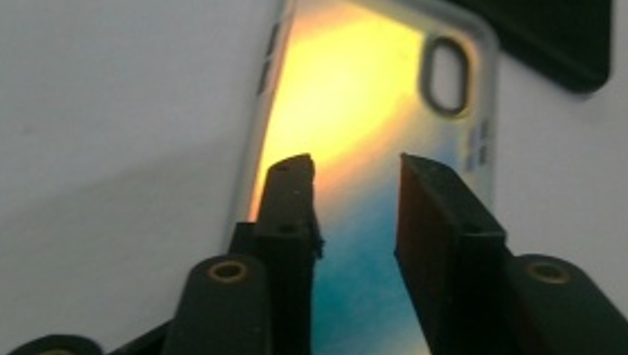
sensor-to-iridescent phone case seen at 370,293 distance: 131 mm
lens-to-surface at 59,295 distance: 103 mm
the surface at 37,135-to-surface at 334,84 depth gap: 38 mm
